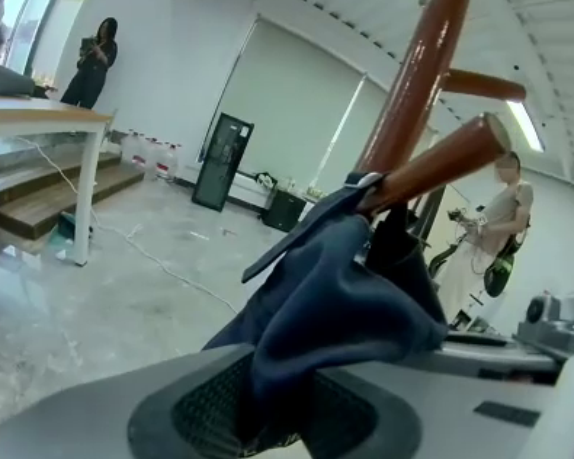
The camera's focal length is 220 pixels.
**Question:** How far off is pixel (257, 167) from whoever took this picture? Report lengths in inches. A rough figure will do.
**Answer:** 124 in

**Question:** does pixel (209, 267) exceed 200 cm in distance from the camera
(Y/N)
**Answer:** N

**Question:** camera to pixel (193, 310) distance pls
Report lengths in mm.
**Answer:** 1049 mm

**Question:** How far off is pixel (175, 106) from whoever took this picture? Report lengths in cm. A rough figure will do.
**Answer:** 244 cm

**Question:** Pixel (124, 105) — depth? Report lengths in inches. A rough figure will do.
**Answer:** 88 in

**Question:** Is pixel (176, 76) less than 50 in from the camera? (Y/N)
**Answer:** N

